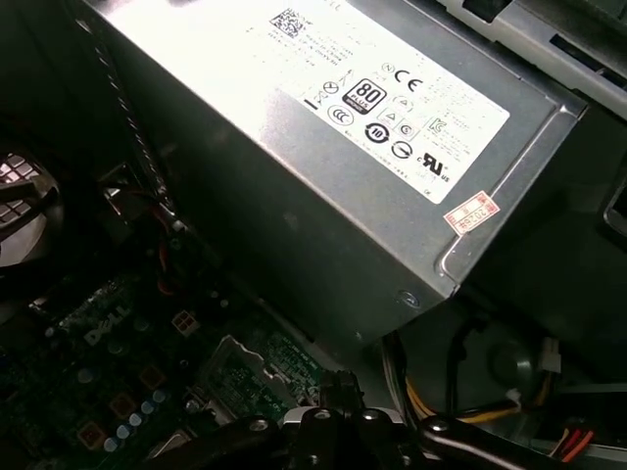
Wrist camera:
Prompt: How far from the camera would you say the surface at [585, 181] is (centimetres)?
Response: Roughly 15.1 cm from the viewpoint.

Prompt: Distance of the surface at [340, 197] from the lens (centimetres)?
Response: Estimated at 9.8 cm.

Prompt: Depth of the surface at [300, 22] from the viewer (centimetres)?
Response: Roughly 11.9 cm.

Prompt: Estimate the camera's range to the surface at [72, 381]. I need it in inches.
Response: Roughly 7.8 in from the viewpoint.

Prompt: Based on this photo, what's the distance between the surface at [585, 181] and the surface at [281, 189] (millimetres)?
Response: ~123 mm

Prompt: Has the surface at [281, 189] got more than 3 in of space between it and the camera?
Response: Yes

